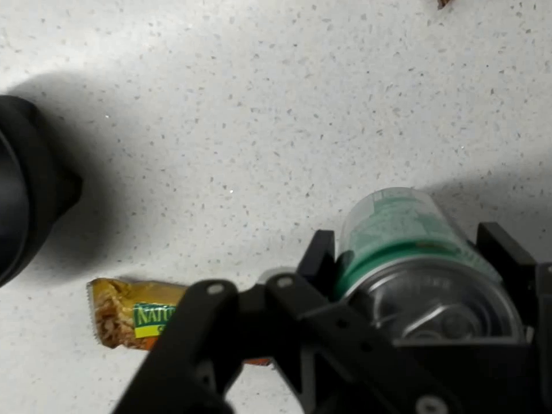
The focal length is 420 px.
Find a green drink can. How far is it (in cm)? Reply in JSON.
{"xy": [418, 280], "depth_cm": 12.0}
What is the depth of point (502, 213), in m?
0.243
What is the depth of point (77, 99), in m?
0.247
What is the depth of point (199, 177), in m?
0.253
